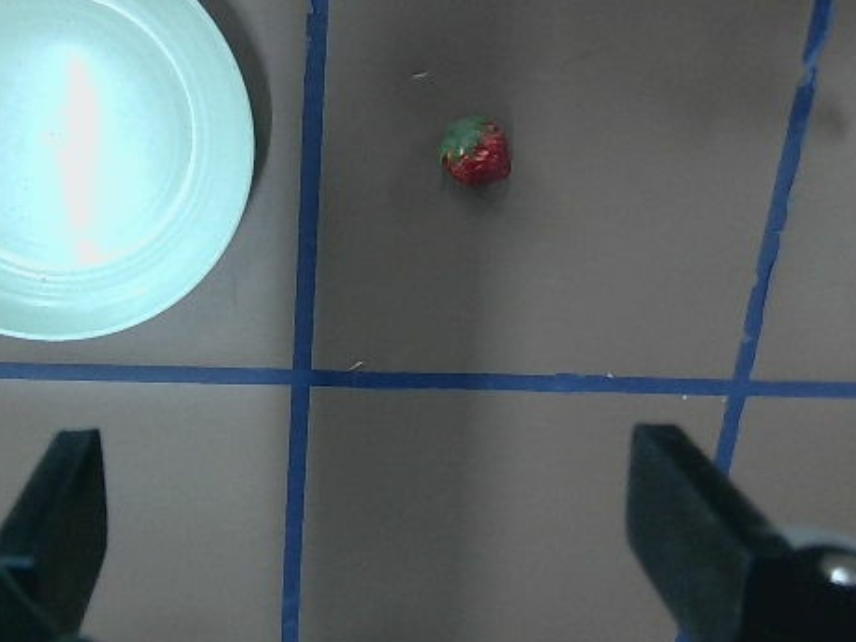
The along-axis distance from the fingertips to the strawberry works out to 261 mm.
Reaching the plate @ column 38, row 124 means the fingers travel 145 mm to the left, 36 mm up and 272 mm forward.
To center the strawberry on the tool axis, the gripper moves 65 mm to the right and 24 mm up.
